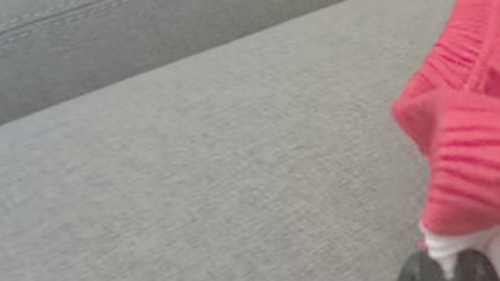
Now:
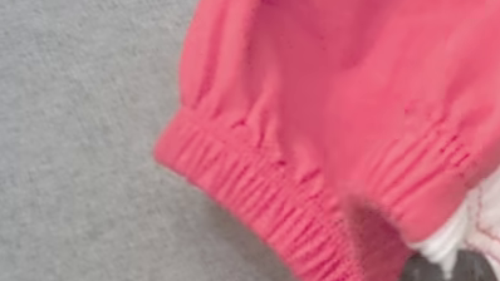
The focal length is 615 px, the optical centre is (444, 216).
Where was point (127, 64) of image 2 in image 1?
out of view
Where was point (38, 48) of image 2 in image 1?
out of view
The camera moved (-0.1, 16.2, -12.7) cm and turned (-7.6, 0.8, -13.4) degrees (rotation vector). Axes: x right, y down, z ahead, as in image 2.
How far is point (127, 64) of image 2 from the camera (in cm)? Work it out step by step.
In image 1: out of view, so can't triangulate
Depth by eye ≈ 21.8 cm
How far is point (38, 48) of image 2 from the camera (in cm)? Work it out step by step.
In image 1: out of view, so can't triangulate
Depth by eye ≈ 21.2 cm
